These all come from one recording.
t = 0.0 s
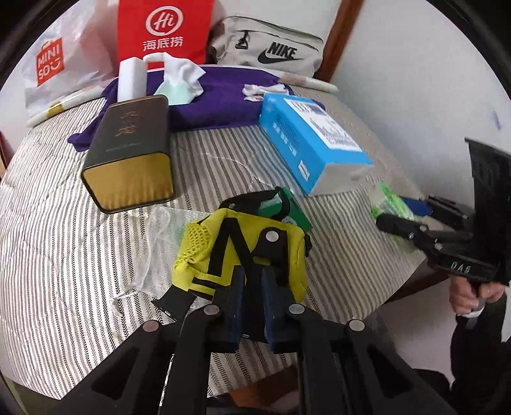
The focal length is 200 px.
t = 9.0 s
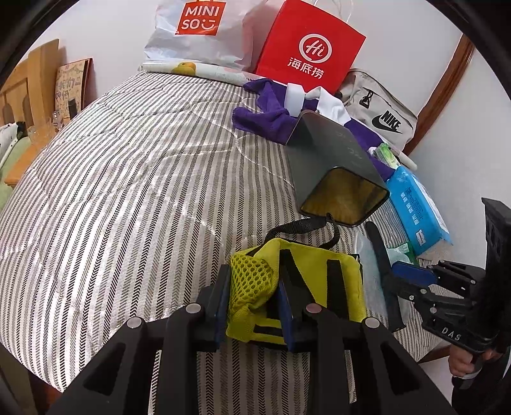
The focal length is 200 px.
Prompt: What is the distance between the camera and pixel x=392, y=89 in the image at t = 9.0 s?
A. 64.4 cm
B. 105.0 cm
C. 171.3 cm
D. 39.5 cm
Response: D

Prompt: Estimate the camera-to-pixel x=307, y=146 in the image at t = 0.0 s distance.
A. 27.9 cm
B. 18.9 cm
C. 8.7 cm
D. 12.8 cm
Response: B

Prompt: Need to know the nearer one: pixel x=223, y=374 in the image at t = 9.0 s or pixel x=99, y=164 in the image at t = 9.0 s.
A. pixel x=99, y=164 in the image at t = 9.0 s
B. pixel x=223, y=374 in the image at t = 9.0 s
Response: B

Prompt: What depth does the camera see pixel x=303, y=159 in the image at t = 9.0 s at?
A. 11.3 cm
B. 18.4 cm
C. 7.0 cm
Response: B

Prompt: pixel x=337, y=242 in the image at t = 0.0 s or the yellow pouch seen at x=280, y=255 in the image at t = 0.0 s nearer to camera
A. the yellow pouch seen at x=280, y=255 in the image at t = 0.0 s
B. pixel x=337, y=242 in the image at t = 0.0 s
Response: A

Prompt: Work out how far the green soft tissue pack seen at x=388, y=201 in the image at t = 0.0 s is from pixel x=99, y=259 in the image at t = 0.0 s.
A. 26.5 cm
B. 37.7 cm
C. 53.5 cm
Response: A

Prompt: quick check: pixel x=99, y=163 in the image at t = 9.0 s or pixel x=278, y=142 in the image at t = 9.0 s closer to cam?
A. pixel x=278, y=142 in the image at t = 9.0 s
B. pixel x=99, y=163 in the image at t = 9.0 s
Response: B

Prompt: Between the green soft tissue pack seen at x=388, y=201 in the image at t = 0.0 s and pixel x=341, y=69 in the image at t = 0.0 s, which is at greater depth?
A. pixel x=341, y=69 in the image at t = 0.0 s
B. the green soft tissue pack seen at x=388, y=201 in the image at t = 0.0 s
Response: A

